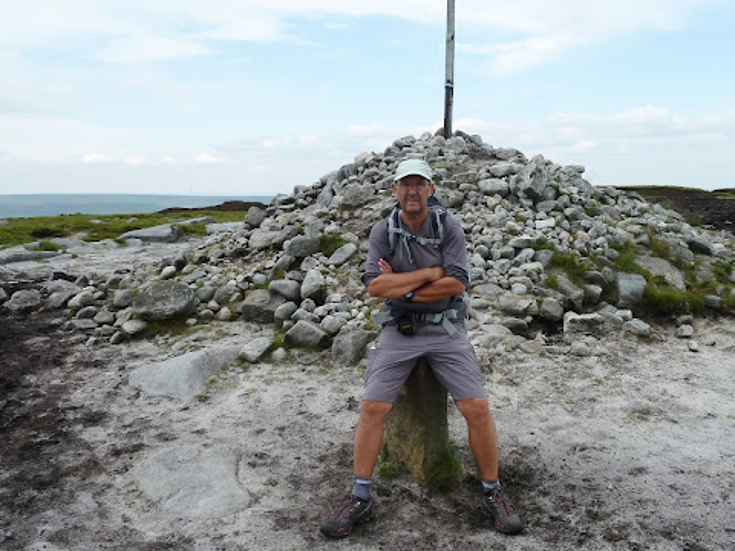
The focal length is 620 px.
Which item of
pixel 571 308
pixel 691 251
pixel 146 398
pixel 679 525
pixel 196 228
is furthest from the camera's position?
pixel 196 228

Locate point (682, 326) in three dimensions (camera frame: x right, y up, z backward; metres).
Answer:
(5.76, -0.94, -11.04)

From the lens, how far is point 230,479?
662 centimetres

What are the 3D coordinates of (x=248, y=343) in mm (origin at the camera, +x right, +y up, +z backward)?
(-1942, -1122, -10418)

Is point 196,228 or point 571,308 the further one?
point 196,228

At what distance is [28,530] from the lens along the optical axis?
5.83m

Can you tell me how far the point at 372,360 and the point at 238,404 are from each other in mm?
3171

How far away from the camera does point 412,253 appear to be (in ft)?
20.0

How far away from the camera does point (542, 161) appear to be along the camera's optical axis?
16.4 meters

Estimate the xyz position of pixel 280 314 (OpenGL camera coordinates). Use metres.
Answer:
(-1.56, -0.71, -11.45)

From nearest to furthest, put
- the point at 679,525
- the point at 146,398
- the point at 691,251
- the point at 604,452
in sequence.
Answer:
the point at 679,525 → the point at 604,452 → the point at 146,398 → the point at 691,251

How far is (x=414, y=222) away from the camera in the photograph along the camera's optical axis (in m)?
6.08

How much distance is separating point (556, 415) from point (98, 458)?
17.9 feet

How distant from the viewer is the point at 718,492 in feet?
19.4

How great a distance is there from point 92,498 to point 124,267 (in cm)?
1297

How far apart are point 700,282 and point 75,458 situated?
11.9m

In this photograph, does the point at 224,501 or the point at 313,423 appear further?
the point at 313,423

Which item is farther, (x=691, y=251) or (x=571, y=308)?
(x=691, y=251)

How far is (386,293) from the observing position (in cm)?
593

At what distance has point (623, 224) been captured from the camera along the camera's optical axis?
15003 mm

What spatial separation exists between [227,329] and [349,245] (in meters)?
3.12

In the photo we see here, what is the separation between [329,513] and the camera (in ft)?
19.4

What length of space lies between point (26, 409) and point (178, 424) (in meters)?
2.35
